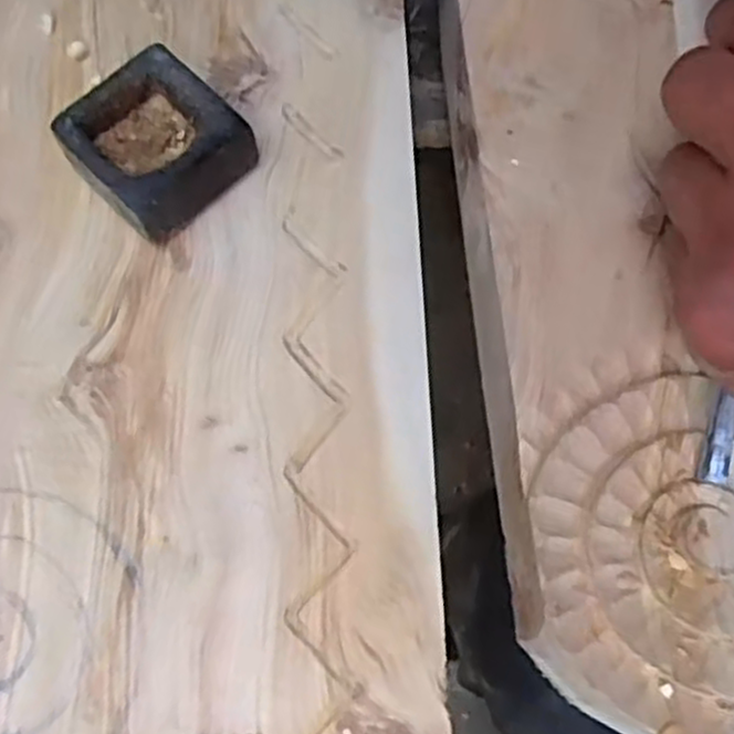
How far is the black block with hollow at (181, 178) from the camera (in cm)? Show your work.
Endpoints: (105, 80), (212, 204)
Physical span ≈ 5.4 cm
Span in pixels = √((212 - 105)² + (204 - 80)²) = 164 px
Focal length ≈ 840 px
Distance from the camera = focal length · physical span / span in pixels = 840 · 5.4 / 164 = 27.7 cm
